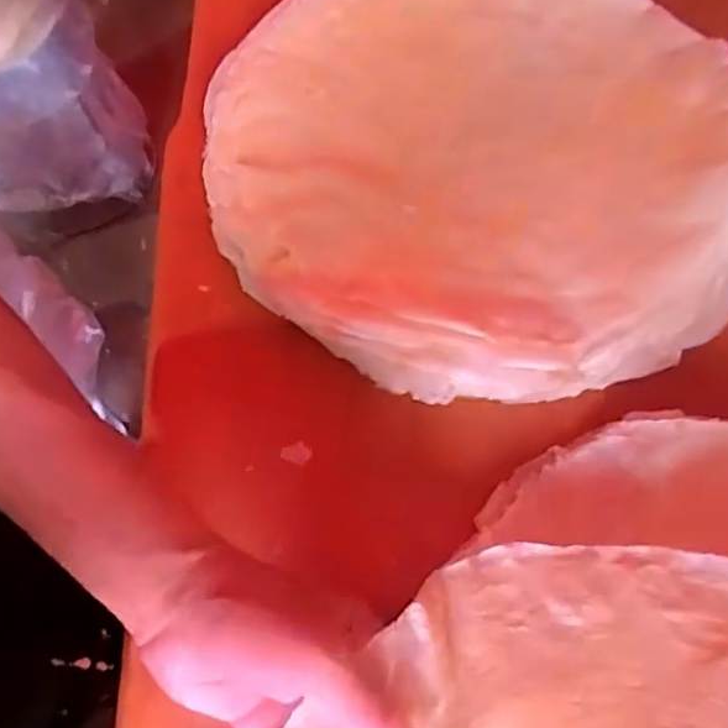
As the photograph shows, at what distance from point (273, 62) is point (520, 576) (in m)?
0.388

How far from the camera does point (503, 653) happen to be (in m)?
0.341

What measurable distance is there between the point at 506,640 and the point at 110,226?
4.320 ft

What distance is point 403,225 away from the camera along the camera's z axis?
1.512 ft

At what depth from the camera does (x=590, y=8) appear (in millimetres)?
509

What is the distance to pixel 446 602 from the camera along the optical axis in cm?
35.1

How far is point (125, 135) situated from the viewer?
133.4 centimetres

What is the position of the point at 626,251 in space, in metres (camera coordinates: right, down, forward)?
(0.165, -0.071, 0.428)

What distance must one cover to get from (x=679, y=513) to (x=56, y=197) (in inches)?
52.93

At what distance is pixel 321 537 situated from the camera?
1.286ft

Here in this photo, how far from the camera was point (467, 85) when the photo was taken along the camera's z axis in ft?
1.619

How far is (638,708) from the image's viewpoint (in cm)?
32.6

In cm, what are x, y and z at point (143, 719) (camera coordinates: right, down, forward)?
(-10.9, 17.7, 36.1)

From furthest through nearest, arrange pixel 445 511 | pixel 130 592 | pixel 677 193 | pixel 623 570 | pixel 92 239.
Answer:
pixel 92 239
pixel 677 193
pixel 445 511
pixel 623 570
pixel 130 592

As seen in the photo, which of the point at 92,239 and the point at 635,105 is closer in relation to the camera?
the point at 635,105

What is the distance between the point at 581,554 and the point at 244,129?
1.150ft

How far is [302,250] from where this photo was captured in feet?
1.461

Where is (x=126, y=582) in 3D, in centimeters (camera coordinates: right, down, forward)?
(-10.0, 9.2, 30.4)

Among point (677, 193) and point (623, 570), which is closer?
point (623, 570)

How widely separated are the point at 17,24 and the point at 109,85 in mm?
239

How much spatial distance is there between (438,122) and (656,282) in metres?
0.190

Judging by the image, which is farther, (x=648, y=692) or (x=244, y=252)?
(x=244, y=252)

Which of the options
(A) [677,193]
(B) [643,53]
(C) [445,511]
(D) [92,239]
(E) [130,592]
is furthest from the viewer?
(D) [92,239]
